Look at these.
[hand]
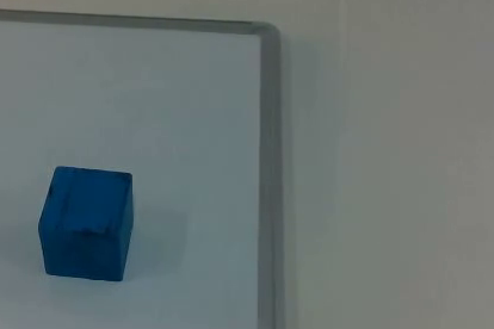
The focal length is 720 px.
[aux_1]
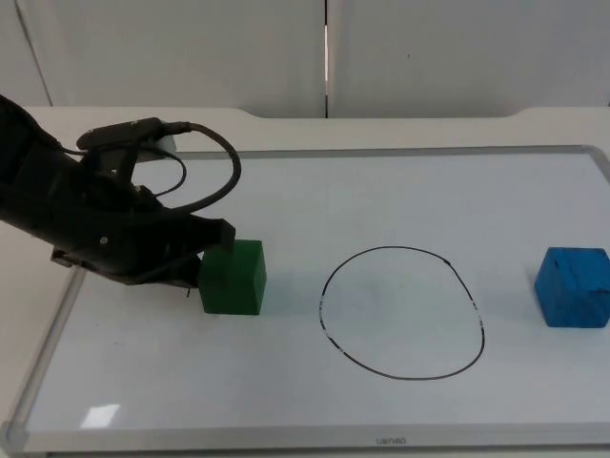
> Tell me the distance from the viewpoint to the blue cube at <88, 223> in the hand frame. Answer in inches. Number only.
16.7
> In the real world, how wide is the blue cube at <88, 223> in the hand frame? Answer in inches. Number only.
2.3
